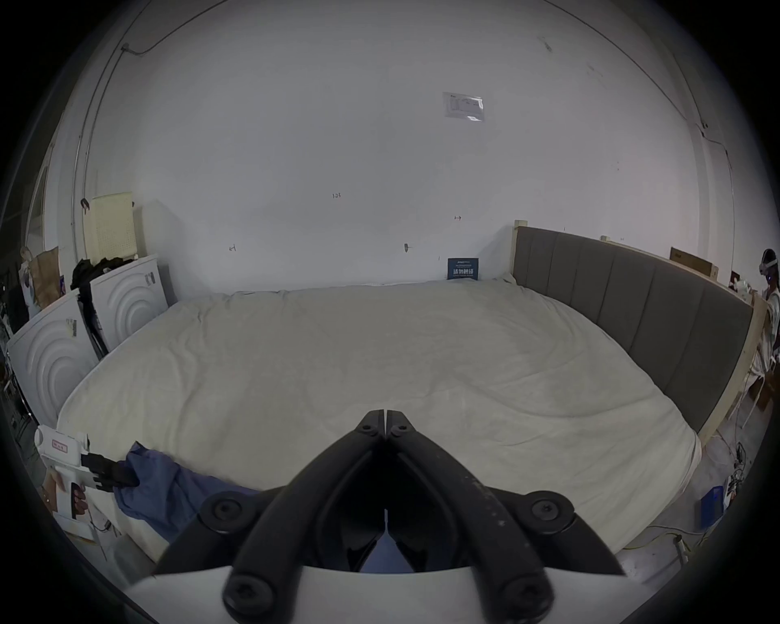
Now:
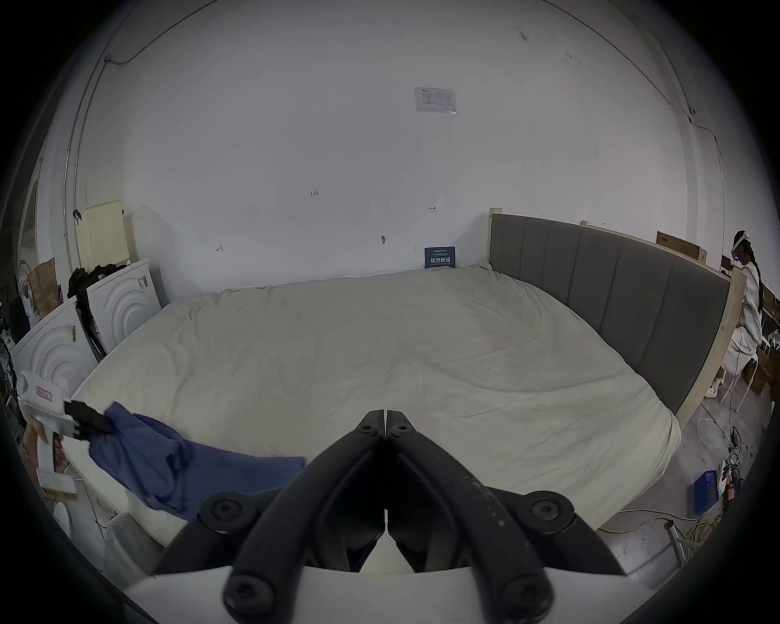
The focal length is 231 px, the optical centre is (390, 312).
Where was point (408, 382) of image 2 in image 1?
[450, 407]
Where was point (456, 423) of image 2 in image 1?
[504, 452]
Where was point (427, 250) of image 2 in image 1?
[450, 261]
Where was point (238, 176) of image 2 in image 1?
[255, 174]
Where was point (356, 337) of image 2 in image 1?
[387, 353]
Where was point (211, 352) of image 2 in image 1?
[222, 361]
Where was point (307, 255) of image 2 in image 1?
[326, 260]
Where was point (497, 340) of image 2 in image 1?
[535, 361]
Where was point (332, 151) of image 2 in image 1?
[356, 153]
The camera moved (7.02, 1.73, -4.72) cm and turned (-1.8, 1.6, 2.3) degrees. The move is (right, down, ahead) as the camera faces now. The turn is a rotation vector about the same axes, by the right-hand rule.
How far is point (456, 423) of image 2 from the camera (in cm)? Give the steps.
Match in image 1: (504, 452)
Lens distortion: too large to triangulate
Depth ≈ 35.3 cm
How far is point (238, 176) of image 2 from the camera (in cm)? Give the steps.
Match in image 1: (255, 174)
Lens distortion: too large to triangulate
Depth ≈ 93.8 cm
